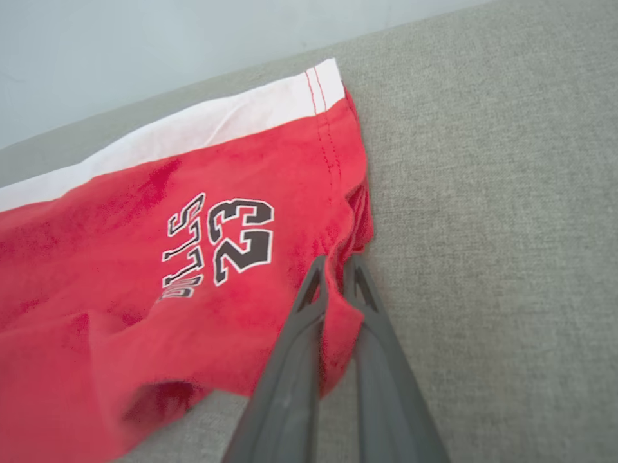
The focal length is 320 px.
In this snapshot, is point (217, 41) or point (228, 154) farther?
point (217, 41)

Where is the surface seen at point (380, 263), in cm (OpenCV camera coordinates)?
(2.6, 1.2, 11.3)

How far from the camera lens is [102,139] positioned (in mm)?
269

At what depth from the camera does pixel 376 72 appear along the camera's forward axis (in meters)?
0.173

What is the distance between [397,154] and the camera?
5.29 inches

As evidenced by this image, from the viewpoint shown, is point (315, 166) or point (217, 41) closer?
point (315, 166)

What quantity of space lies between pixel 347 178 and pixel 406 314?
0.060 m

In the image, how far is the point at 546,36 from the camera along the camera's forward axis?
0.457 feet

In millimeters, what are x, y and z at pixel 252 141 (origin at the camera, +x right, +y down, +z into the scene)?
(-29, -47, 169)

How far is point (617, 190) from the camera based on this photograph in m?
0.093

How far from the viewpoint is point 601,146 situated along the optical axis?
3.99 inches

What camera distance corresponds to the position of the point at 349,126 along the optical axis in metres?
0.147

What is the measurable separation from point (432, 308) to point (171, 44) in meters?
0.444

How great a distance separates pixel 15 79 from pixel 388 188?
2.058 ft

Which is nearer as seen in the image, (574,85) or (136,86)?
(574,85)

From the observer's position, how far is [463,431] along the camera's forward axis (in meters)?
0.082

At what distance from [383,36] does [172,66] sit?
13.26 inches

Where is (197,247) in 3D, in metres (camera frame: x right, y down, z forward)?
(-0.047, 0.007, 0.139)

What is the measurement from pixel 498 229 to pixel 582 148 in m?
0.047

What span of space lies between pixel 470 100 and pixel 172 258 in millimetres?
151

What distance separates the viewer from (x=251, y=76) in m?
0.237

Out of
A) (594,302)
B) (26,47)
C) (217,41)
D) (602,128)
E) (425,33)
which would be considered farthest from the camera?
(26,47)

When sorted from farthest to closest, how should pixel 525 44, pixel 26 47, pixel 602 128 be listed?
pixel 26 47 > pixel 525 44 > pixel 602 128
